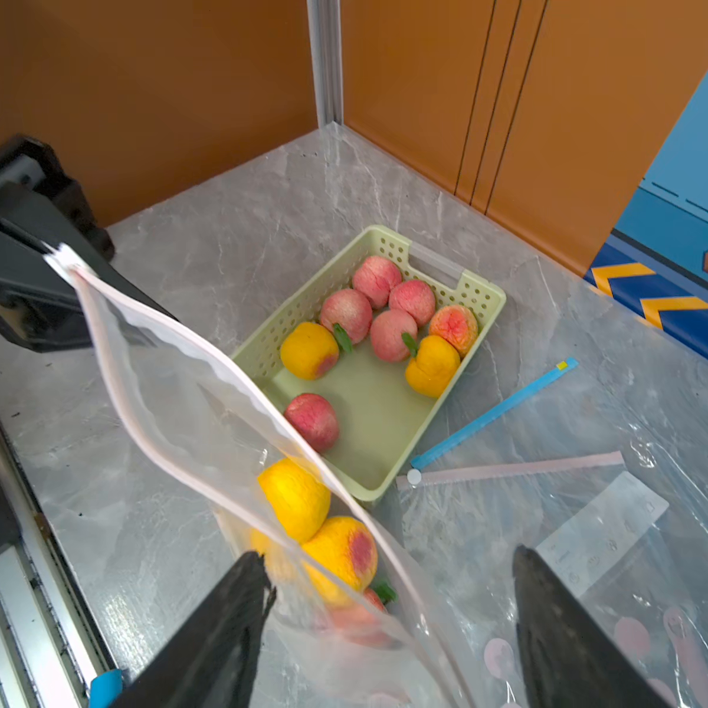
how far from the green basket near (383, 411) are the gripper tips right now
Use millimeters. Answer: 387 millimeters away.
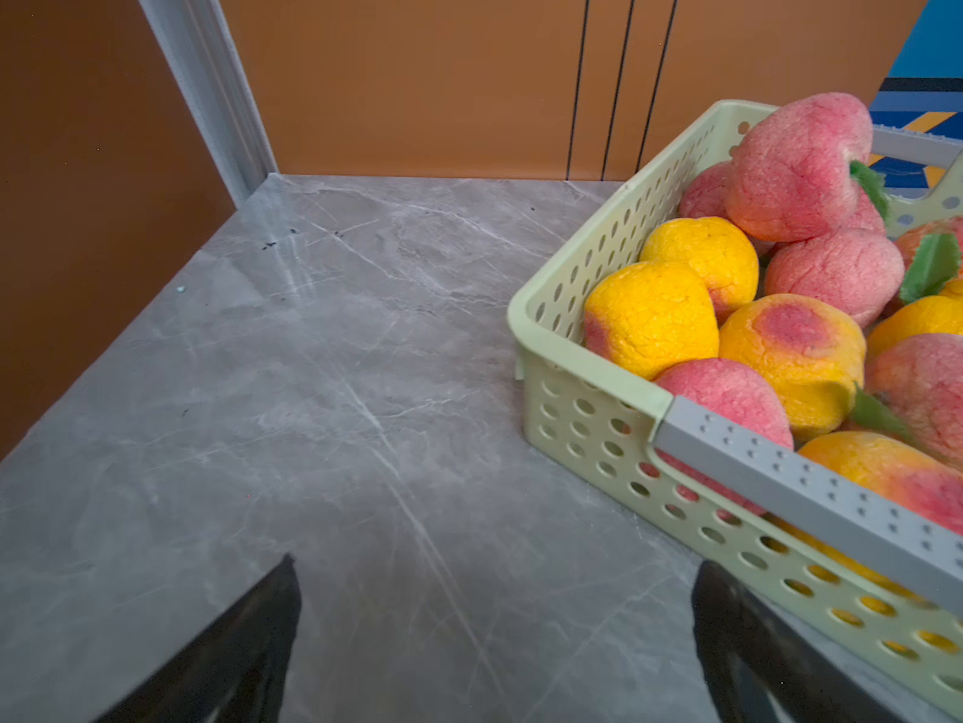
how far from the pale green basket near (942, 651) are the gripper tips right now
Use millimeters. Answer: 132 millimeters away.
